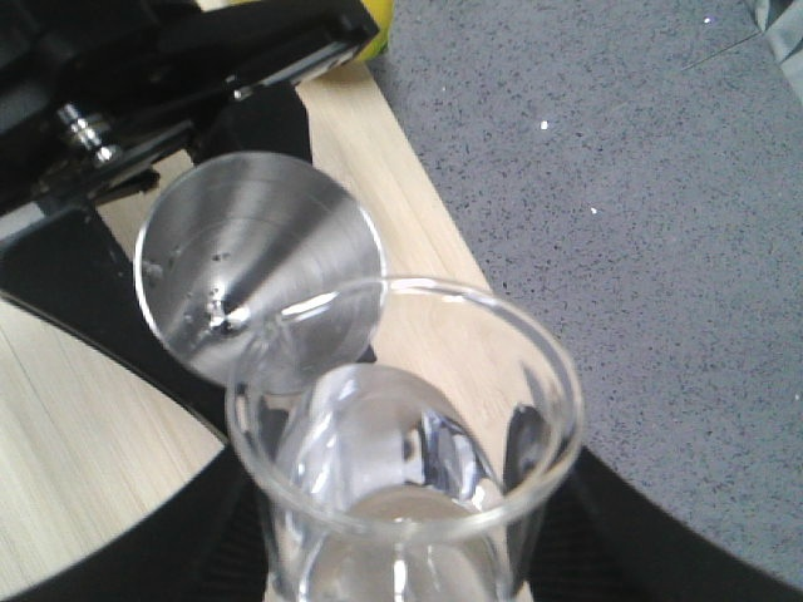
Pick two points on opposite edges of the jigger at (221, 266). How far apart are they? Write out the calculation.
True size ≈ 4.2 cm
Endpoints: (146, 319), (339, 185)
Size in the image = sqrt((339 - 146)^2 + (319 - 185)^2) = 235 px
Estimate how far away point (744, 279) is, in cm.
39.2
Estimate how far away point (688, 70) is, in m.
0.419
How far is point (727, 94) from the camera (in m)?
0.429
